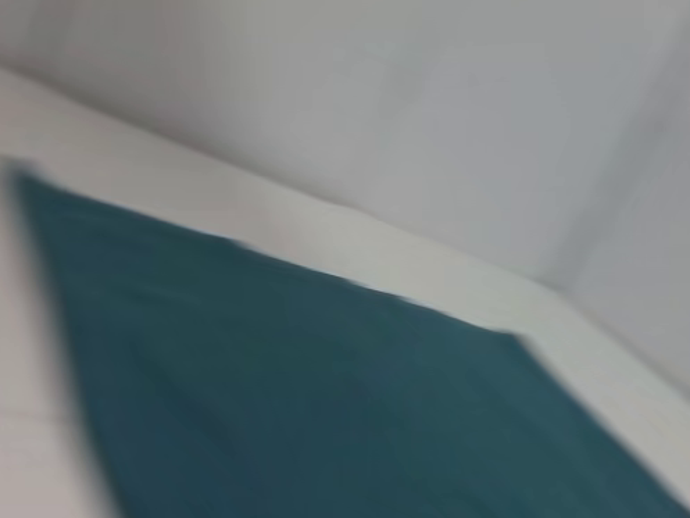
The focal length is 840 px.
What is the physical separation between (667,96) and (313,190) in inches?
20.42

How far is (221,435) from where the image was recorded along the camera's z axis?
1.388 feet

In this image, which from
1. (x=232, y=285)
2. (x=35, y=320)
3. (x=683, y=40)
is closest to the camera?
(x=35, y=320)

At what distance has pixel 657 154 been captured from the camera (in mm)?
1215

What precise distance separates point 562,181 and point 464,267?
223 millimetres

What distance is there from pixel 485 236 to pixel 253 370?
715 millimetres

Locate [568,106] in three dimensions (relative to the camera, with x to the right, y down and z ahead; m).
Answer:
(0.290, -0.198, 1.122)

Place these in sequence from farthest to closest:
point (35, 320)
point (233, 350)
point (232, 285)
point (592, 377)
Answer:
point (592, 377) > point (232, 285) > point (233, 350) > point (35, 320)

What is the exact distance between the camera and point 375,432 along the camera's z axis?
20.27 inches

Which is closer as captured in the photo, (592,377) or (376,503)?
(376,503)

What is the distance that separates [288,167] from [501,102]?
0.944 feet

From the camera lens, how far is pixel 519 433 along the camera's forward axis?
0.633 meters

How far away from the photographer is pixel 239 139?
0.977 m

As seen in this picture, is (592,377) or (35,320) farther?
(592,377)

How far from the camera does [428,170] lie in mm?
1088

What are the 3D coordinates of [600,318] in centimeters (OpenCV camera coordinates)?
(35.7, 8.4, 119.4)

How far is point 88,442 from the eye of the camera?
0.368 meters

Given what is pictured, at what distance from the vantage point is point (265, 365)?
51.9cm

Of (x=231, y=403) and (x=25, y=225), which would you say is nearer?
(x=231, y=403)

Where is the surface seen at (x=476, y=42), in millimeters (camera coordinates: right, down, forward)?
(157, -259, 1033)

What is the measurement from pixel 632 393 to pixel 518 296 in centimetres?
19.5

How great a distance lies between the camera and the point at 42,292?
466 millimetres

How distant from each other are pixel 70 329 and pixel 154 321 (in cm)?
6.2
